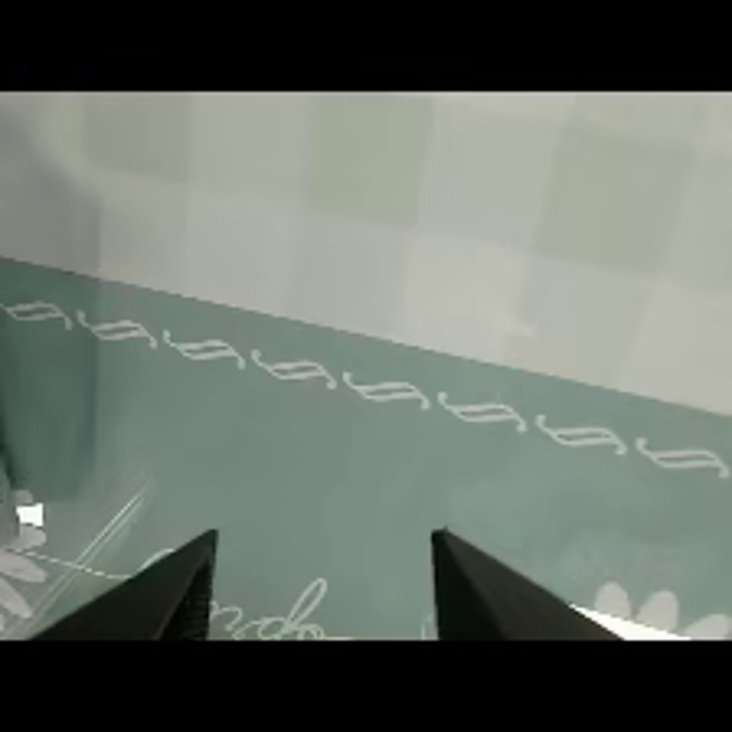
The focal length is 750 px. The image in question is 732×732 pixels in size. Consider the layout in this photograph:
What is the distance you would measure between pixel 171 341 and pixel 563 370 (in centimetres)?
14.5

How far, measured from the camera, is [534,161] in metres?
0.24

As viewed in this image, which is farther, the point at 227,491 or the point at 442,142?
the point at 227,491

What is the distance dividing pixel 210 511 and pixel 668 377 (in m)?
0.18

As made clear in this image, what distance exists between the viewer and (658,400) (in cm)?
25.6

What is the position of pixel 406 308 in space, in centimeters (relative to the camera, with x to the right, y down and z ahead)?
(3.2, -3.5, 26.5)

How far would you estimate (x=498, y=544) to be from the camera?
29.1 centimetres

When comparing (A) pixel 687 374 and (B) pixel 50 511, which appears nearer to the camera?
(A) pixel 687 374

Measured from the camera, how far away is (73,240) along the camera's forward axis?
28.1 cm

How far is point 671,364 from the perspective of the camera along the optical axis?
0.823 ft

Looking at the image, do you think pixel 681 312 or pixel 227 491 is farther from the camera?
pixel 227 491

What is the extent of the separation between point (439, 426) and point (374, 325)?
45 millimetres

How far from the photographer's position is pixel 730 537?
268mm

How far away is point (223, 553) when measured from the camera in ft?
1.06

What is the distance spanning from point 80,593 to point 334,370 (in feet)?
0.55

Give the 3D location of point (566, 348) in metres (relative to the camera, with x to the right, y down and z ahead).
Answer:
(0.086, -0.020, 0.257)

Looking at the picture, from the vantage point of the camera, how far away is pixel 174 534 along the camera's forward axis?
12.78 inches

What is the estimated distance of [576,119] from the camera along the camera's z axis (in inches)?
9.06

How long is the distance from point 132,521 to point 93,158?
0.15 metres

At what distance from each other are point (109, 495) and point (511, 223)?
0.20 meters

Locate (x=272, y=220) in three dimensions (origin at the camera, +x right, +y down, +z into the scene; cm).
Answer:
(-1.6, -6.6, 26.3)
